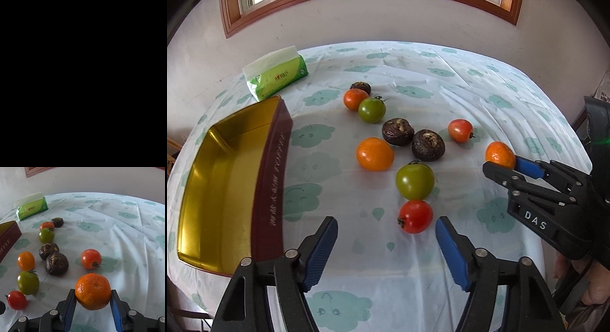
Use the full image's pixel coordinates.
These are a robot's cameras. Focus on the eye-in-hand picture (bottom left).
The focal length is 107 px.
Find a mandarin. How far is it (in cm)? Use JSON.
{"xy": [93, 291], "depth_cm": 10.0}
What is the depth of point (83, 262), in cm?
16.3
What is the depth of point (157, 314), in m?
0.118
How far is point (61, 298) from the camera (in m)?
0.145
